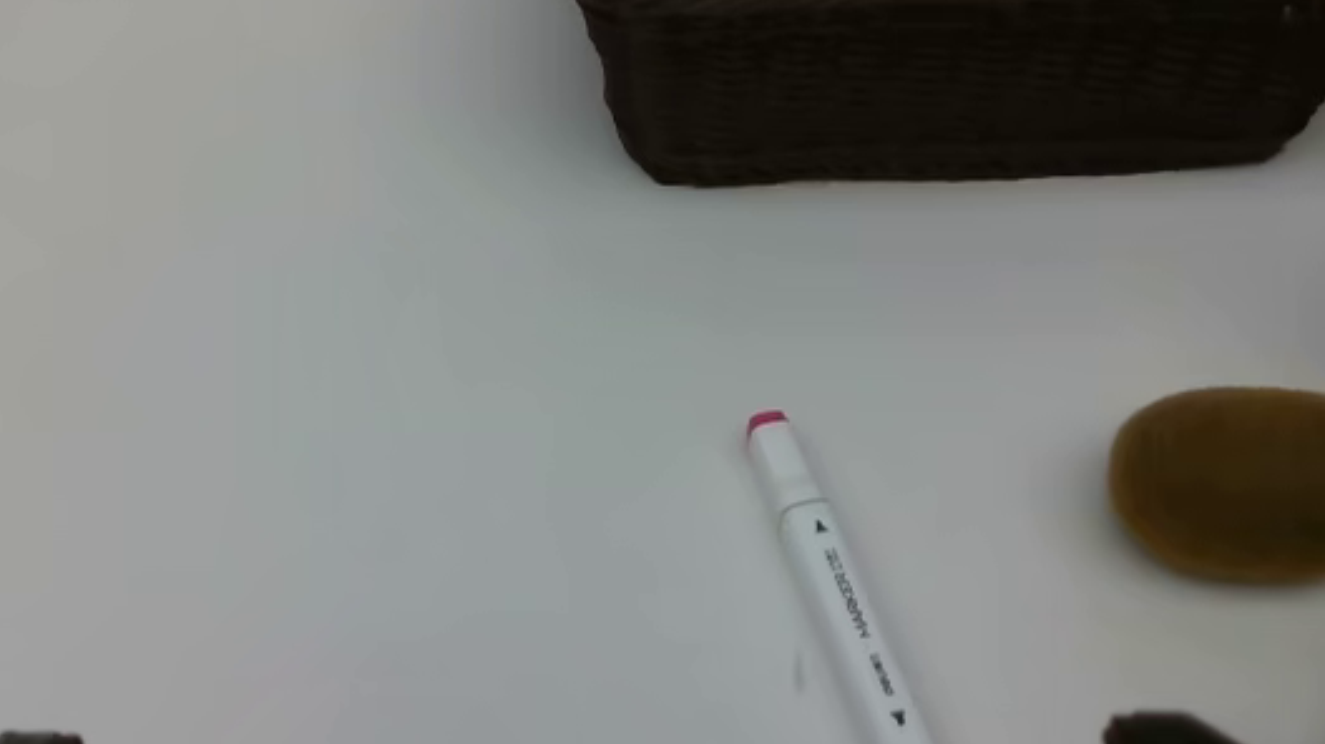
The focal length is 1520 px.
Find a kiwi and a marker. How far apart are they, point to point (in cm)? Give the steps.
Kiwi: at (1233, 486), depth: about 42.8 cm
Marker: at (863, 657), depth: about 40.4 cm
Difference in the image plane: about 11.6 cm
Depth difference = 42.8 - 40.4 = 2.4 cm
Total distance = sqrt(difference in the image plane^2 + depth difference^2) = sqrt(11.6^2 + 2.4^2) = 11.8 cm
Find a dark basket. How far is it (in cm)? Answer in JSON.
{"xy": [939, 69], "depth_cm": 50.4}
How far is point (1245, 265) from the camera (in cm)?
52.6
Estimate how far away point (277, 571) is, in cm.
44.1
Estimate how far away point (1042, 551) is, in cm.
44.4
